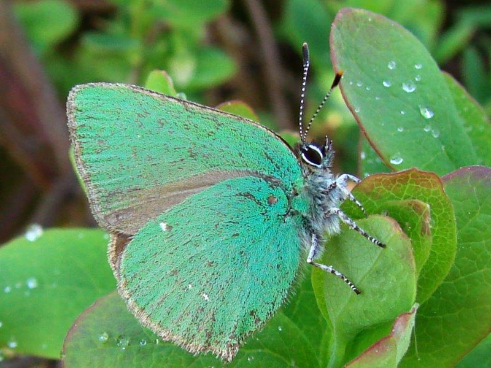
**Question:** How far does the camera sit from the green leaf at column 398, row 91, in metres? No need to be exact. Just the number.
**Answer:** 0.06

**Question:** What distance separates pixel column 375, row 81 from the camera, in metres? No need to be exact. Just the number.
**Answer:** 0.06

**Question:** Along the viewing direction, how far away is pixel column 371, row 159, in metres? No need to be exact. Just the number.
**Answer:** 0.06

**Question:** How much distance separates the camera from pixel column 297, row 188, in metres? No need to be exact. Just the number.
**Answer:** 0.06

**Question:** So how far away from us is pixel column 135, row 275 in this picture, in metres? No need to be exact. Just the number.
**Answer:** 0.06

